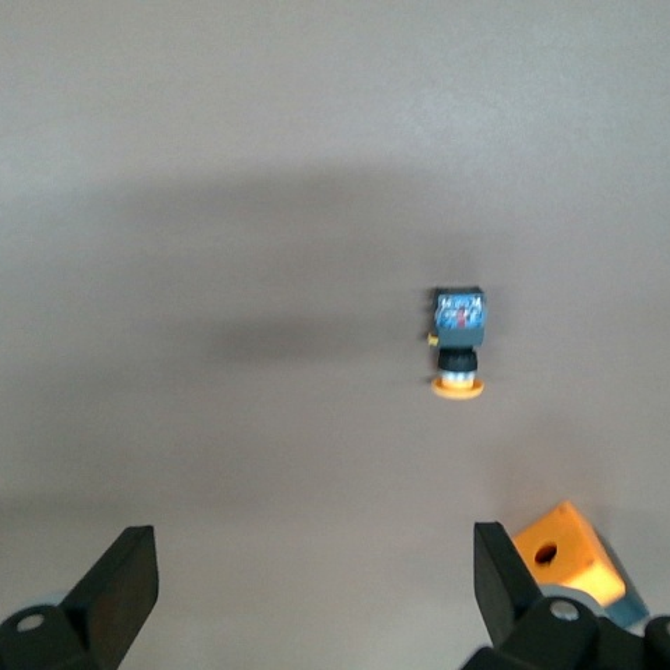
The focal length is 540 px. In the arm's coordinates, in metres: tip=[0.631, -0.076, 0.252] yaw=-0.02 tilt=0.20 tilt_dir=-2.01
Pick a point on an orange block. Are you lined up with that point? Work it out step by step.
Orange block: pixel (563, 552)
Where the gripper would land: (361, 313)
Error right in the image ≈ 0.159 m
Error up in the image ≈ -0.178 m
Image right, in the arm's axes = (cos(yaw), sin(yaw)) = (cos(-0.02), sin(-0.02)) = (1.000, -0.020)
Image up, in the arm's axes = (-sin(yaw), cos(yaw)) = (0.020, 1.000)
Move = error right × image right + error up × image up = 0.159 × (1.000, -0.020) + (-0.178) × (0.020, 1.000) = (0.155, -0.181) m
Goal = tip + move = (0.631, -0.076) + (0.155, -0.181) = (0.786, -0.257) m
Distance to move = √(0.155² + (-0.181)²) = 0.238 m
Lined up (within 0.02 m)? 0.238 ≥ 0.02, so no
